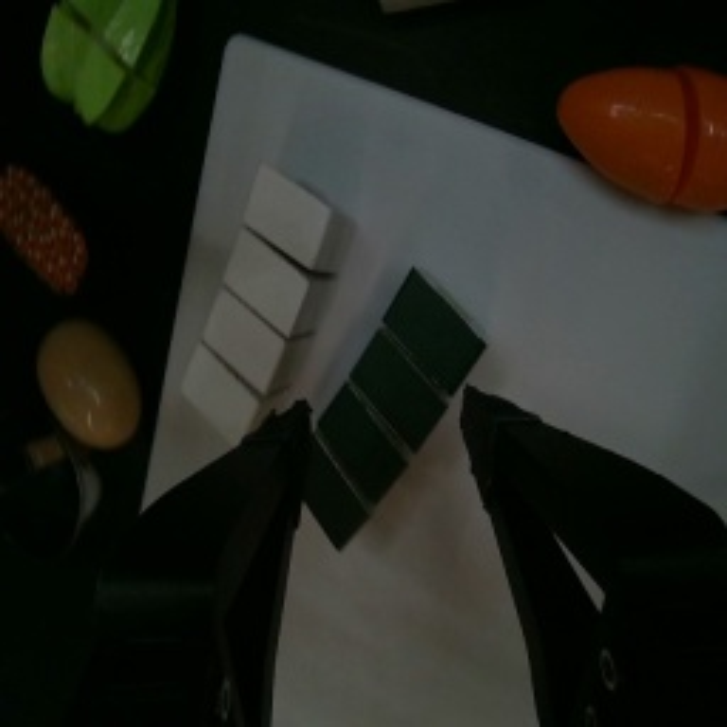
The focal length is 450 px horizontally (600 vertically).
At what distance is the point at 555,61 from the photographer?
185 millimetres

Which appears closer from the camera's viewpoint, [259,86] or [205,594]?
[205,594]

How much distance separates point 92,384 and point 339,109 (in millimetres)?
164

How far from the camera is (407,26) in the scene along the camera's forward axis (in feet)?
0.656

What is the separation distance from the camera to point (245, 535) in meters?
0.085

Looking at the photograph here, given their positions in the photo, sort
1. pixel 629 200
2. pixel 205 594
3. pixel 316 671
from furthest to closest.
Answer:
1. pixel 316 671
2. pixel 629 200
3. pixel 205 594

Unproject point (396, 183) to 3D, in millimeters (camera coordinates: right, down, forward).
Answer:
(14, -62, 205)

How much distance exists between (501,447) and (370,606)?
0.138 meters

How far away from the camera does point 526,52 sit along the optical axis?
187mm

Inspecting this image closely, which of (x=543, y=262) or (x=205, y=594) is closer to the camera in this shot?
(x=205, y=594)

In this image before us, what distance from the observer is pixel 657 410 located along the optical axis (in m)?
0.184

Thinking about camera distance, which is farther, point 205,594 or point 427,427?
point 427,427

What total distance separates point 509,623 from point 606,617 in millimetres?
149

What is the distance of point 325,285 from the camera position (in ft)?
0.676

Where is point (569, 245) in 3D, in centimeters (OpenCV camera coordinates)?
(8.6, -3.7, 18.8)

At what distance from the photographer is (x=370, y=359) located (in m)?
0.186

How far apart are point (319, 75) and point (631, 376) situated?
0.567 feet

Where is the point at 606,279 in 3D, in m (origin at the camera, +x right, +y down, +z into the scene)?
(0.101, -0.026, 0.185)

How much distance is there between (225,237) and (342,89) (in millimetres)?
81

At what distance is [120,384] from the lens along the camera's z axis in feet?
0.779

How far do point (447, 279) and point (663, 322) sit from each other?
0.292ft

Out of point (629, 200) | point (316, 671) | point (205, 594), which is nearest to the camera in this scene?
point (205, 594)

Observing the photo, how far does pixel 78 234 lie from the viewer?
0.225 metres
